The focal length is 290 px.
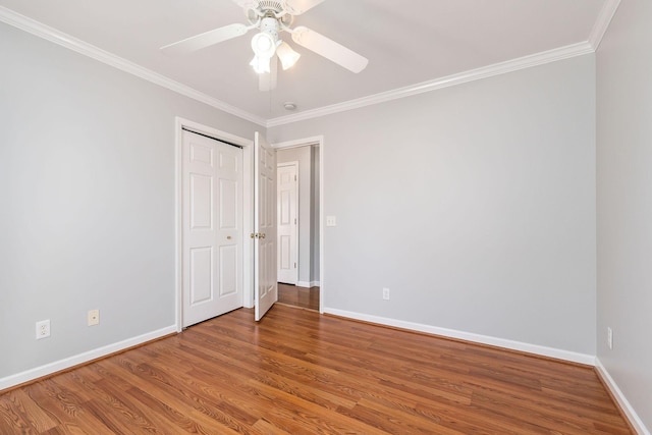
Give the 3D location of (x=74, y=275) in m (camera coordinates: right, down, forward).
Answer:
(-1.89, 0.44, 2.16)

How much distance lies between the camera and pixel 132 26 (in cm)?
199

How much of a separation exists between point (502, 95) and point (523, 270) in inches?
59.3

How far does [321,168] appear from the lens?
11.4ft

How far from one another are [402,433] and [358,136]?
2664 mm

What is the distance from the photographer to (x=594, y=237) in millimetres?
2172

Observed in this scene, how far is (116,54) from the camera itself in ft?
7.65

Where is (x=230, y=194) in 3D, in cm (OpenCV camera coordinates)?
(-114, -28, 346)

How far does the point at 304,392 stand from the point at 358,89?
8.84 ft

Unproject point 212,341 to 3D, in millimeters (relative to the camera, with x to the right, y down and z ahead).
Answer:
(-1038, 1136, 2633)

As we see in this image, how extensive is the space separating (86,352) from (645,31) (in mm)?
4038

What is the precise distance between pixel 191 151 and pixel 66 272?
1.50m

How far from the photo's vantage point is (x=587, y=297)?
219 cm

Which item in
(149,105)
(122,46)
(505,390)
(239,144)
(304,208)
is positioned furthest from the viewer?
(304,208)

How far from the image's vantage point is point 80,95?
7.24 feet

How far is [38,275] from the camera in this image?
199cm

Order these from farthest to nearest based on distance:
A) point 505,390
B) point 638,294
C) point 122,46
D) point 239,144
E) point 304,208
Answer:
1. point 304,208
2. point 239,144
3. point 122,46
4. point 505,390
5. point 638,294

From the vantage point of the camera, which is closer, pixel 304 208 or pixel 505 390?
pixel 505 390

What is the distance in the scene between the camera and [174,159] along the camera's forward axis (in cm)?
283

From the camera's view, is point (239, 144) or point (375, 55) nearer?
point (375, 55)

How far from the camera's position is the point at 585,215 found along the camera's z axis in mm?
2193

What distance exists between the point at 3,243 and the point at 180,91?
6.09 feet

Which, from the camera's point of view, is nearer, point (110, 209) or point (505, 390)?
point (505, 390)
